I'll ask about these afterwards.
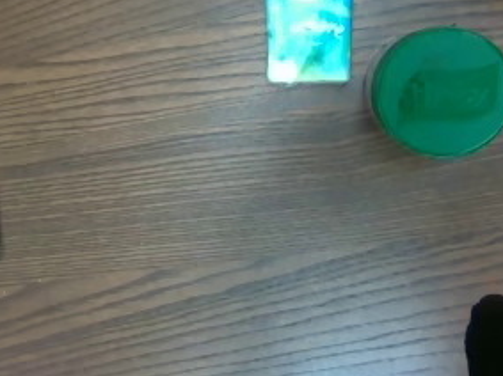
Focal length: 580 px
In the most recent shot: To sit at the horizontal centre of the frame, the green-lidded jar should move left.
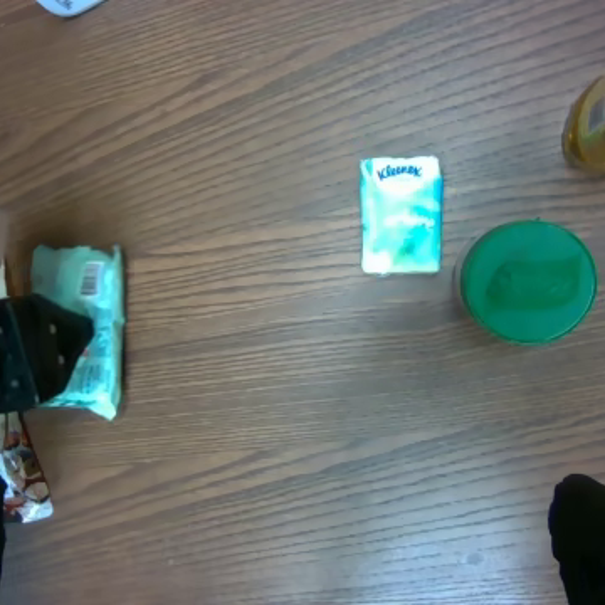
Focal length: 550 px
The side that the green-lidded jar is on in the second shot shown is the right.
